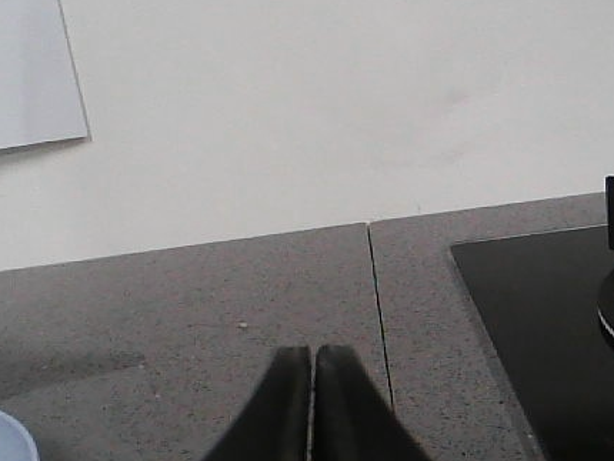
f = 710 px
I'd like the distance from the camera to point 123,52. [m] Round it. 0.61 metres
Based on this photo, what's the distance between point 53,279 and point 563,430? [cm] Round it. 46 centimetres
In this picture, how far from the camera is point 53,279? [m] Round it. 0.63 metres
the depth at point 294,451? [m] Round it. 0.08 metres
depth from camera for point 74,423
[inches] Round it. 15 inches
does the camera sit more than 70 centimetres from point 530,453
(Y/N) N
